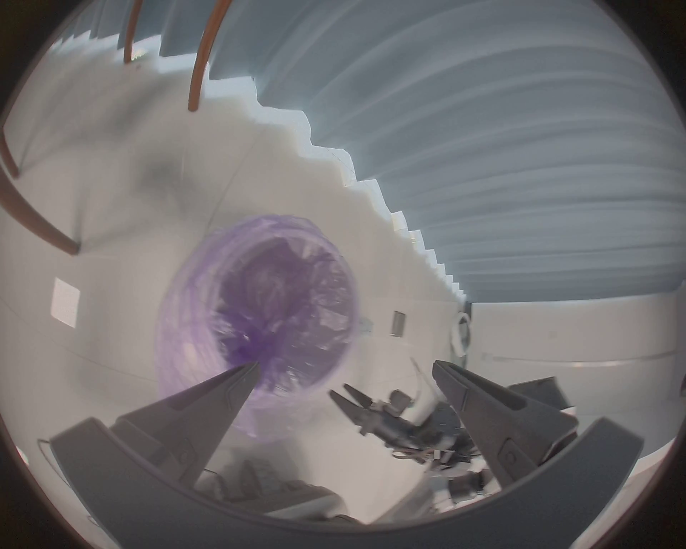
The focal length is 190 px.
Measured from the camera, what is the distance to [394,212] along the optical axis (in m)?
0.85

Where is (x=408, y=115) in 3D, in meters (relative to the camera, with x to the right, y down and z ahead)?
(0.186, -0.447, 0.399)

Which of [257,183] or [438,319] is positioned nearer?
[257,183]

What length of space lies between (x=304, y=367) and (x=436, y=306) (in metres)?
1.13

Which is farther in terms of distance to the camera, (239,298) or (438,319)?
(438,319)

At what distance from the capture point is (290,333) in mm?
241

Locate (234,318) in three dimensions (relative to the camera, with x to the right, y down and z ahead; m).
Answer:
(-0.124, 0.050, 0.192)

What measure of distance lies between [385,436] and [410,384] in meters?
0.80

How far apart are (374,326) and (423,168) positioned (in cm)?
60.9

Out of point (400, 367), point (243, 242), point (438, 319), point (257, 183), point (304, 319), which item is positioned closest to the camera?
point (243, 242)

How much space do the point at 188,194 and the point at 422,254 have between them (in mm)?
1080

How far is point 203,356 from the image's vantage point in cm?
15.6

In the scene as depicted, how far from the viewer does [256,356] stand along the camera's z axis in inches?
8.01

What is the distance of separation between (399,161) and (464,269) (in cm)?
94.6

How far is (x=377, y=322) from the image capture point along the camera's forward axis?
28.55 inches

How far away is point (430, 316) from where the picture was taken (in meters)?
1.07

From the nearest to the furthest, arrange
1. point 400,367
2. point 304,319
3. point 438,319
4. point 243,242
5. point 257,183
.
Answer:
point 243,242, point 304,319, point 257,183, point 400,367, point 438,319

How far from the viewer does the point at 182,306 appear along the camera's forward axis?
14.8 cm

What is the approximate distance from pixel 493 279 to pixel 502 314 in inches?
26.13

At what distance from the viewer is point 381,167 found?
557 mm

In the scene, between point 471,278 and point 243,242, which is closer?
point 243,242

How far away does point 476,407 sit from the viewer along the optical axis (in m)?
0.05

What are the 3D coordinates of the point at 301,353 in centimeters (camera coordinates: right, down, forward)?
(-5.6, 10.7, 24.0)
